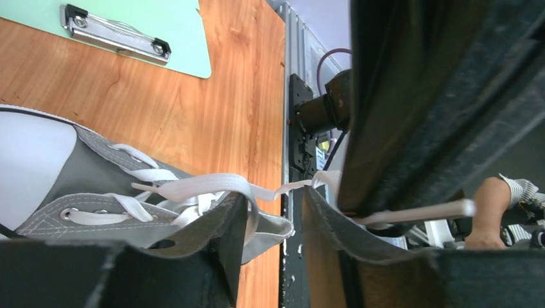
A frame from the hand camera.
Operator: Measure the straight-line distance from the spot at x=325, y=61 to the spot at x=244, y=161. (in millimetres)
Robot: They're about 460 millimetres apart.
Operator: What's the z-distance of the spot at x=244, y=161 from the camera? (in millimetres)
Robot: 368 millimetres or so.
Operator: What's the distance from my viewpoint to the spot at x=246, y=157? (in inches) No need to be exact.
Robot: The camera is 15 inches from the spot at x=246, y=157.
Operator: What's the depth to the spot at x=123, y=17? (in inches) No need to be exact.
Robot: That's 11 inches.
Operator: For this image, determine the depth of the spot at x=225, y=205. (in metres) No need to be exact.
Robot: Maybe 0.11 metres.
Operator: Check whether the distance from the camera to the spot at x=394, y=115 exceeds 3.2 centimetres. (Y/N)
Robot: Y
